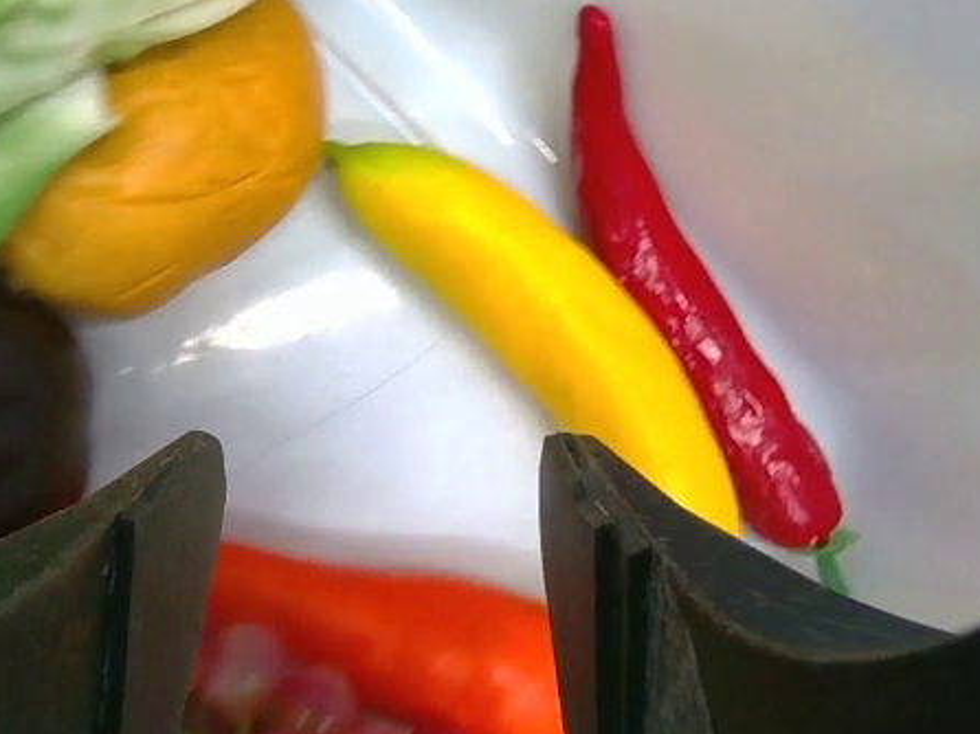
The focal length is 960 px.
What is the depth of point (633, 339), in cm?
24.4
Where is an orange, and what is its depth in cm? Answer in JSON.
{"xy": [187, 183], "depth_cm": 19.1}
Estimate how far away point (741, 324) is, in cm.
27.6
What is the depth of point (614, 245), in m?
0.256
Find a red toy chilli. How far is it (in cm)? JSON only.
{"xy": [776, 462], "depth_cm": 26.0}
